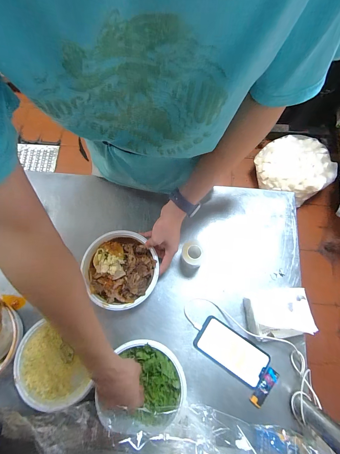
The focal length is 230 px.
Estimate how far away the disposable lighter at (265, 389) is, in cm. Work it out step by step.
Opposite edges: (274, 370), (253, 405)
Actual size parallel to the image plane ≈ 8.6 cm
Size in pixels = √((274 - 253)² + (405 - 370)²) = 41 px
Distance from the camera = focal length × actual size / size in pixels = 230 × 8.6 / 41 = 48.2 cm
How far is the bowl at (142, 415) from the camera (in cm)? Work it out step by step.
Opposite edges: (145, 339), (145, 434)
Actual size parallel to the image plane ≈ 19.3 cm
Size in pixels = 434 - 339 = 95 px
Distance from the camera = focal length × actual size / size in pixels = 230 × 19.3 / 95 = 46.7 cm
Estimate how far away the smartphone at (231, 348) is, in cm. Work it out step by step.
Opposite edges: (200, 330), (262, 374)
Actual size parallel to the image plane ≈ 17.0 cm
Size in pixels = √((262 - 200)² + (374 - 330)²) = 76 px
Distance from the camera = focal length × actual size / size in pixels = 230 × 17.0 / 76 = 51.4 cm
